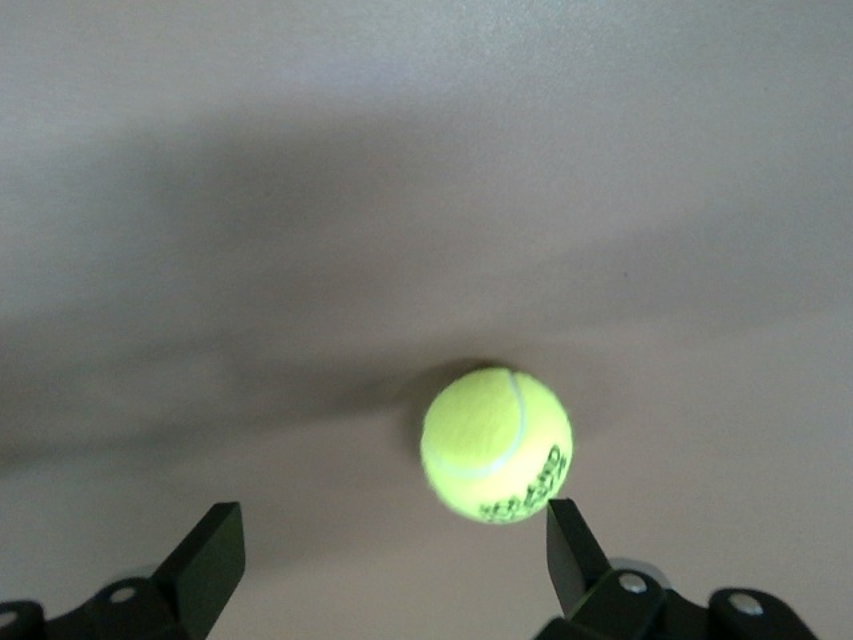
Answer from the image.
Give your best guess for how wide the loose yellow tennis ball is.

68 mm

